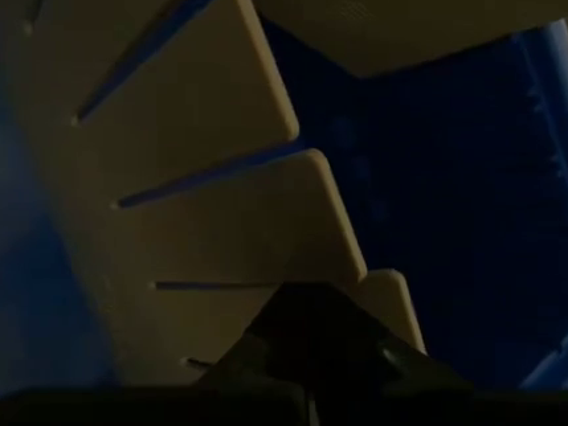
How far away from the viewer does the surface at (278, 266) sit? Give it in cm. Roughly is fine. 12 cm
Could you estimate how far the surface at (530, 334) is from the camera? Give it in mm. 220 mm
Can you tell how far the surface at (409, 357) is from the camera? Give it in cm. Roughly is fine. 7 cm
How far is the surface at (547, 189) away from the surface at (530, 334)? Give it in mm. 73 mm
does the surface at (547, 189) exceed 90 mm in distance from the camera yes
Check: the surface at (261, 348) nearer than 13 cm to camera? yes
